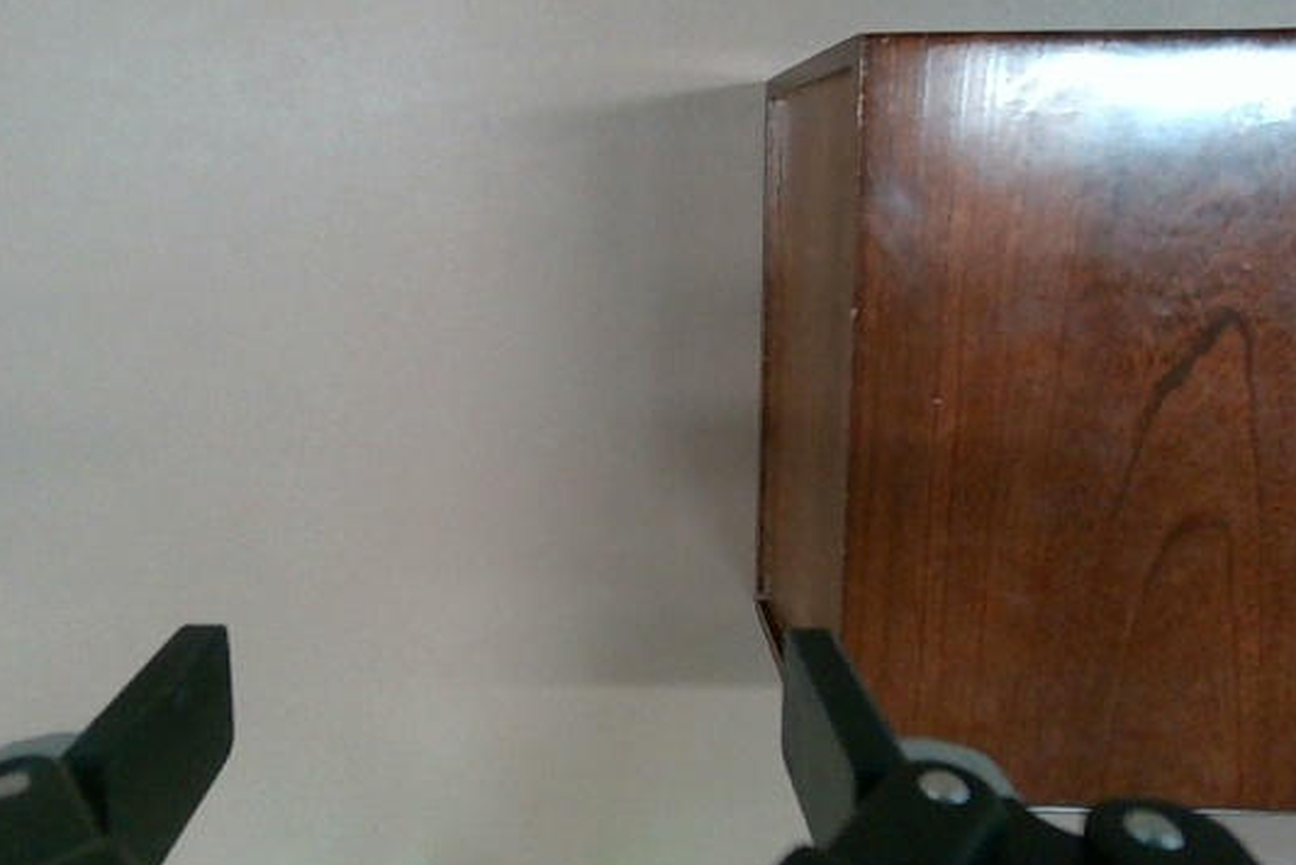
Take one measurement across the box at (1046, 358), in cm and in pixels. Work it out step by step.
Actual size ≈ 33.8 cm
Opposite edges: (1046, 35), (1046, 802)
Size in pixels = 802 − 35 = 767 px
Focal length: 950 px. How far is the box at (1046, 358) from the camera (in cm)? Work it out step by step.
Depth = focal length × actual size / size in pixels = 950 × 33.8 / 767 = 41.9 cm
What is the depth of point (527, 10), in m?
0.58
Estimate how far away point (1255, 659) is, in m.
0.41
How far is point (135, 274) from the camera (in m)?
0.61
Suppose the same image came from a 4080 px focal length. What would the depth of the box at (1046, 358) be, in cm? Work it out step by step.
Depth = focal length × actual size / size in pixels = 4080 × 33.8 / 767 = 179.8 cm
